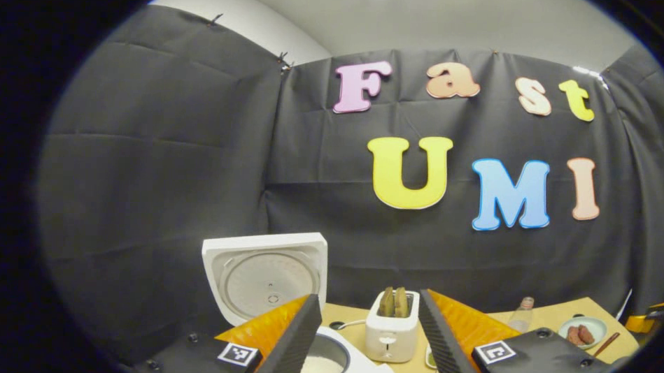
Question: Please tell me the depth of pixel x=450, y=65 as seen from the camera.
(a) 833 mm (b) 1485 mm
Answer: (a) 833 mm

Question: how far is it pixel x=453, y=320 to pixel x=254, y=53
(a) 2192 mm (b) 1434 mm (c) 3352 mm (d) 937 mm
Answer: (b) 1434 mm

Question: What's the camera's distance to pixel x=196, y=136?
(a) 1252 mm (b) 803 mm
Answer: (b) 803 mm

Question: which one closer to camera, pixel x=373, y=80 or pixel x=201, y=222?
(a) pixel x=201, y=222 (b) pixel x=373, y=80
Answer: (a) pixel x=201, y=222

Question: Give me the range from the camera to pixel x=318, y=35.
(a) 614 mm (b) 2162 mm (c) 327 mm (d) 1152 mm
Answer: (b) 2162 mm

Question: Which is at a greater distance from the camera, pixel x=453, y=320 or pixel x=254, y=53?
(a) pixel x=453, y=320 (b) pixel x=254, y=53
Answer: (b) pixel x=254, y=53

